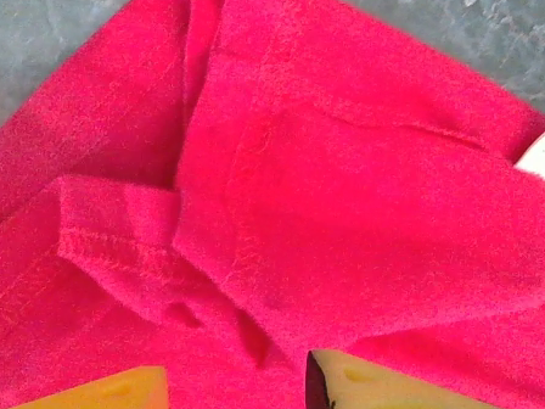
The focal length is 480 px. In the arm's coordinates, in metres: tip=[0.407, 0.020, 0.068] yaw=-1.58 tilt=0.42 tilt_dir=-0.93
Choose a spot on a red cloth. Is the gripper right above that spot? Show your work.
Red cloth: at (256, 179)
Where the gripper would land: (189, 301)
Gap right in the image ≈ 0.022 m
Gap up in the image ≈ 0.031 m
Image right, in the arm's axes = (cos(yaw), sin(yaw)) = (cos(-1.58), sin(-1.58)) = (-0.009, -1.000)
Image up, in the arm's axes = (-sin(yaw), cos(yaw)) = (1.000, -0.009)
Move = gap right × image right + gap up × image up = 0.022 × (-0.009, -1.000) + 0.031 × (1.000, -0.009) = (0.031, -0.022) m
New position = tip + move = (0.407, 0.020) + (0.031, -0.022) = (0.438, -0.002) m
Length of the move = √(0.031² + (-0.022)²) = 0.038 m
Lined up (within 0.02 m)? 0.038 ≥ 0.02, so no
